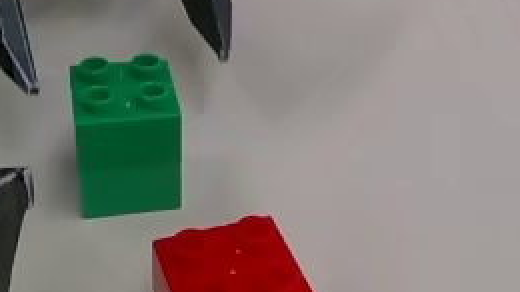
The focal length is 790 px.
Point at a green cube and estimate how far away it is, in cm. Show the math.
Position in the image: (129, 117)
Edge pixels: (122, 62), (136, 213)
Apparent size = √((136 - 122)² + (213 - 62)²) = 152 px
Real size ≈ 4.7 cm
Distance = focal length · real size / apparent size = 790 · 4.7 / 152 = 24.4 cm
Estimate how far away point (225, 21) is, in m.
0.29
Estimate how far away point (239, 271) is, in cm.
18.4
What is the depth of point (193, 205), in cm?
25.5
